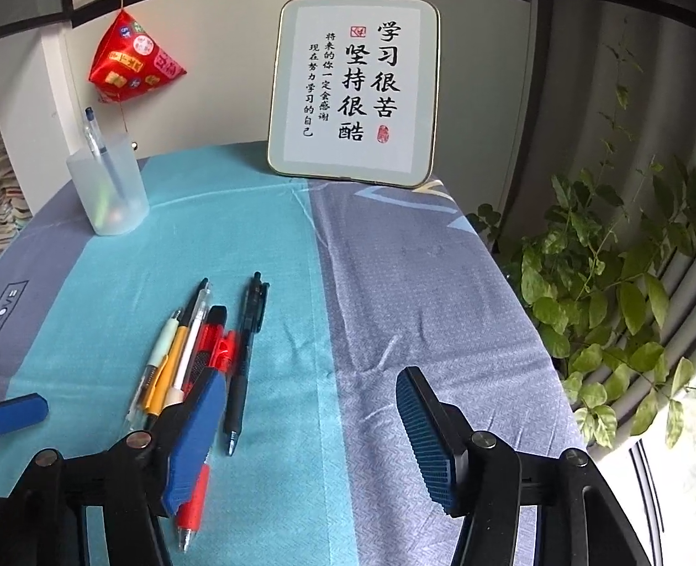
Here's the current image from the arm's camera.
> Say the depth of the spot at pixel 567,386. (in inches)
14.4
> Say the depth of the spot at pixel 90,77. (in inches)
14.5
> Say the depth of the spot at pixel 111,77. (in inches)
16.1
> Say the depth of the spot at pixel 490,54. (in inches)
23.0
